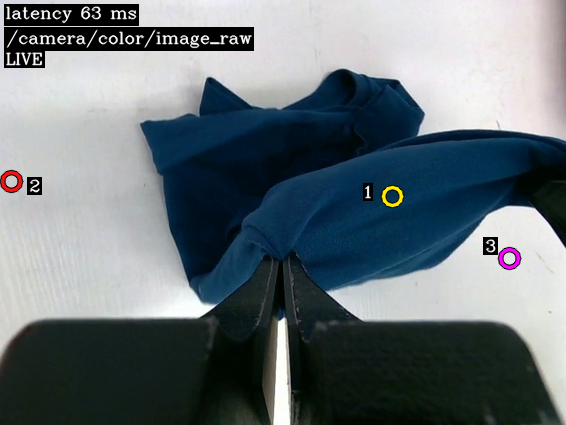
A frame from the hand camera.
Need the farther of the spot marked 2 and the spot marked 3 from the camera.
It would be the spot marked 3.
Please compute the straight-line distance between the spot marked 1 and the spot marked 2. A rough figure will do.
Straight line: 10 in.
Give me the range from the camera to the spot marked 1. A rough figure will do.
About 6 in from the camera.
